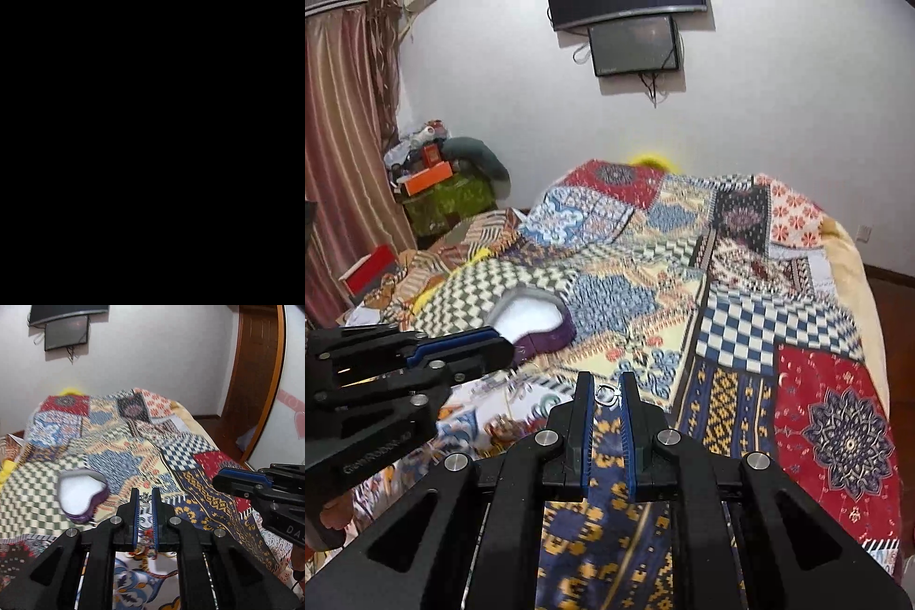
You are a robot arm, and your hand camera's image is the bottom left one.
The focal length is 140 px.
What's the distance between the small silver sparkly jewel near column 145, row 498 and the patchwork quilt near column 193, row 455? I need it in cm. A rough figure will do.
20 centimetres
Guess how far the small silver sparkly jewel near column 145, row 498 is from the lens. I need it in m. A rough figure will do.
0.23 metres
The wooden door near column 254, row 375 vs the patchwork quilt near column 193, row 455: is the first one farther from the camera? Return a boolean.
true
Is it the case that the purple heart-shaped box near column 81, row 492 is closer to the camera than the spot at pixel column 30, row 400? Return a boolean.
true
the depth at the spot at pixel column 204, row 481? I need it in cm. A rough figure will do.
30 centimetres
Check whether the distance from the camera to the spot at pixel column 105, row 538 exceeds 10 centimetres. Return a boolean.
false
